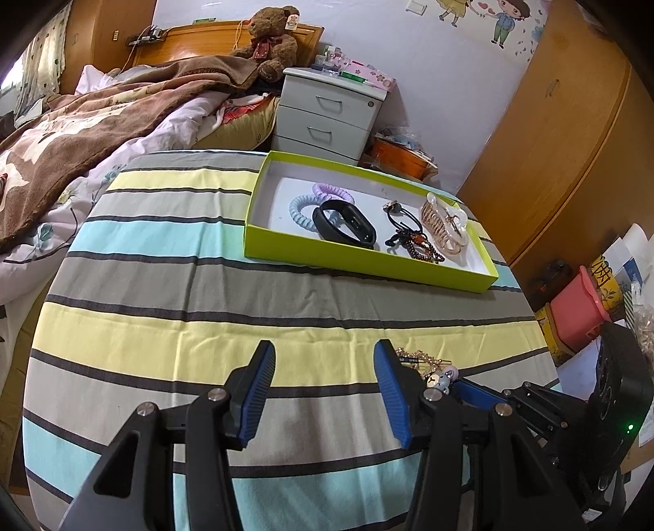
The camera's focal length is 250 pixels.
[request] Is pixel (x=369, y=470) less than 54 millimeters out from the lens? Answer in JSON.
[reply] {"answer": false}
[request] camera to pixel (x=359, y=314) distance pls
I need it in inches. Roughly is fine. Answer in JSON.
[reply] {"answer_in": 8}
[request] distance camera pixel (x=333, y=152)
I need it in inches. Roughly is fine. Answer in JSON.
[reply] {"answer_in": 37}
